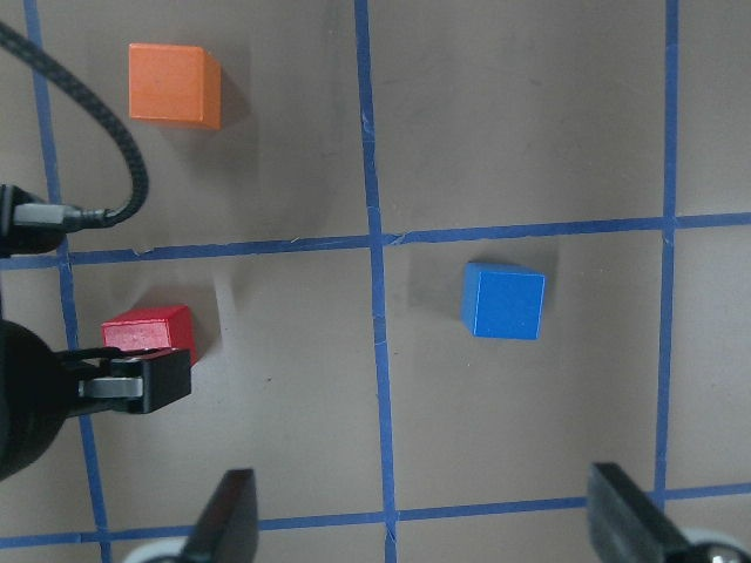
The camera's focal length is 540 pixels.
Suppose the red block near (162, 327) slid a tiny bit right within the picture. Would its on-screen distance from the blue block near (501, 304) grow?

No.

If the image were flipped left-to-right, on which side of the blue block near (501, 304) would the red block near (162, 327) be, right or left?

Right.

